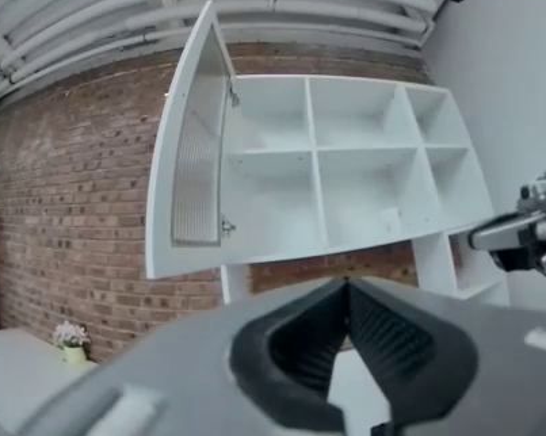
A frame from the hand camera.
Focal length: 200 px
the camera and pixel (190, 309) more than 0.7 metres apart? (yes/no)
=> yes
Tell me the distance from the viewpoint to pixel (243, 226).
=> roughly 75.0 centimetres
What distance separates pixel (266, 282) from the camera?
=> roughly 88.7 centimetres
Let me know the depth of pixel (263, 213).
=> roughly 85.5 centimetres
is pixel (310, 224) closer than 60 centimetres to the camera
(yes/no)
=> no
